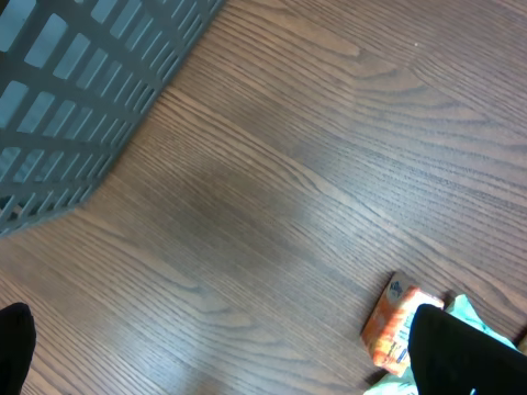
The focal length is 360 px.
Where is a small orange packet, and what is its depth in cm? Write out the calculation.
Position in the image: (387, 328)
Edge pixels: (375, 365), (419, 288)
Apparent size = sqrt((419 - 375)^2 + (365 - 288)^2) = 89 px
Physical size ≈ 7.4 cm
Depth = focal length * physical size / apparent size = 360 * 7.4 / 89 = 29.9 cm
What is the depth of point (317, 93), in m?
0.347
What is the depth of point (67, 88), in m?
0.205
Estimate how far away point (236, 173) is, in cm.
36.3
